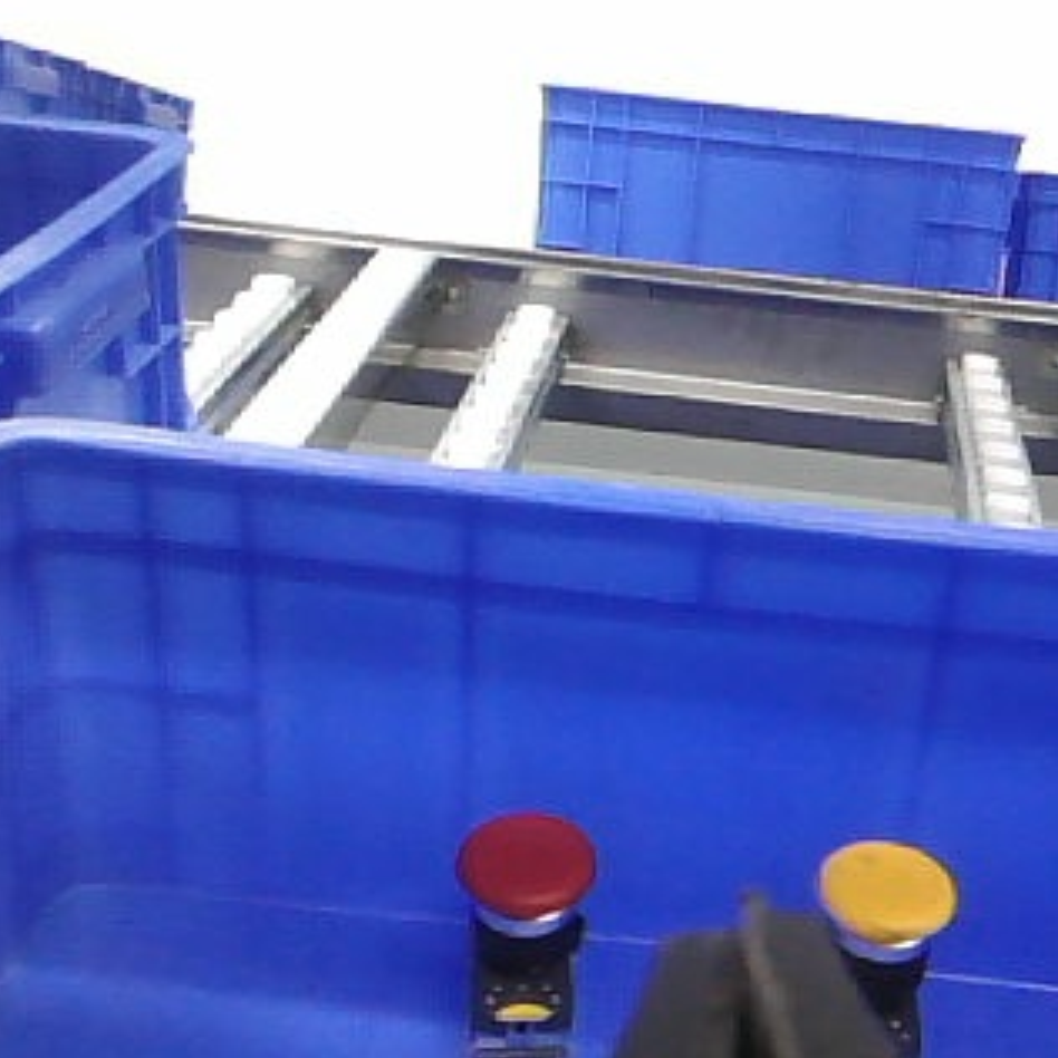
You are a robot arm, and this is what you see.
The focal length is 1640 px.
What's the minimum gripper opening that fits around the yellow button at (x=882, y=888)?
1: 3.6 centimetres
2: 2.0 centimetres
3: 11.3 centimetres
4: 6.4 centimetres
1
Report the depth value at the yellow button at (x=882, y=888).
1: 63.6 centimetres
2: 20.6 centimetres
3: 30.0 centimetres
4: 43.7 centimetres
4
